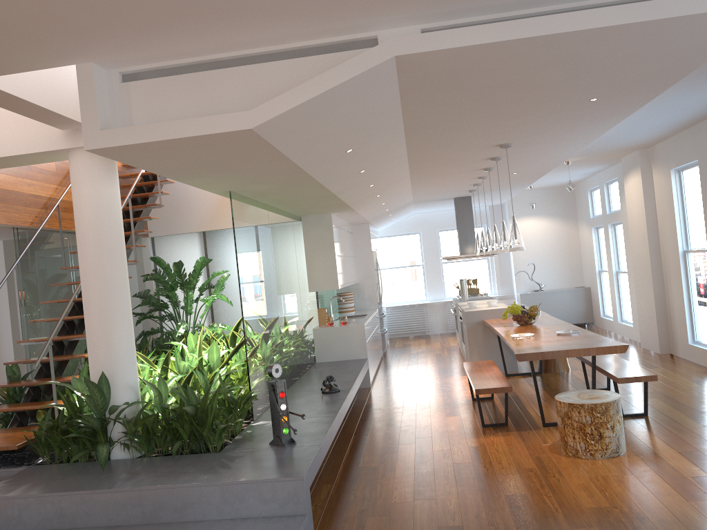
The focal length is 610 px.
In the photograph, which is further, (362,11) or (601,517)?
(601,517)

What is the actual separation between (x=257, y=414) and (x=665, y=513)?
3.06 meters

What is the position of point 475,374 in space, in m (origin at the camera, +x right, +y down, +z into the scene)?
(1.18, 1.06, 5.95)

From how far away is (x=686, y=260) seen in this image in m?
7.38

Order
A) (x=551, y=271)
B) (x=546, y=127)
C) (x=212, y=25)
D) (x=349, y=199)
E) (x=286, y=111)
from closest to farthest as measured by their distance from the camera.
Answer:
(x=212, y=25) < (x=286, y=111) < (x=546, y=127) < (x=349, y=199) < (x=551, y=271)

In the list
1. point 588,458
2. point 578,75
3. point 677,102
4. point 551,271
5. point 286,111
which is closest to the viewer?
point 286,111

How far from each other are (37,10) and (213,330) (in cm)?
555

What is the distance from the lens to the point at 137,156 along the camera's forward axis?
11.1ft

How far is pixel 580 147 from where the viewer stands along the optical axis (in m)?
6.24

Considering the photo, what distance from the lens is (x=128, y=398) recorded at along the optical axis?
172 inches

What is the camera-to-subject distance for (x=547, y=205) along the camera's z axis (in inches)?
472

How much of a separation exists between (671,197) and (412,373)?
3990 mm

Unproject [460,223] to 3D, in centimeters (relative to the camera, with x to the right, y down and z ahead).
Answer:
(177, -68, 1009)

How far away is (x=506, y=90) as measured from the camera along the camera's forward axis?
12.3 feet

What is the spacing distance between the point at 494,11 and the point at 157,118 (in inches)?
70.3

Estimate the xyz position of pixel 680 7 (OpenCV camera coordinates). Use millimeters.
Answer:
(1494, -1178, 2797)

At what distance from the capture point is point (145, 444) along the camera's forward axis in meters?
4.23

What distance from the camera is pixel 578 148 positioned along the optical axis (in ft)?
20.6

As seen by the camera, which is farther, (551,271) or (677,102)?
(551,271)

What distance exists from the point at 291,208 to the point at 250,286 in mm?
1706

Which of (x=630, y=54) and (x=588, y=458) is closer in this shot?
(x=630, y=54)

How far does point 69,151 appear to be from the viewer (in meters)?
4.36

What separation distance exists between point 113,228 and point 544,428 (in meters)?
3.84
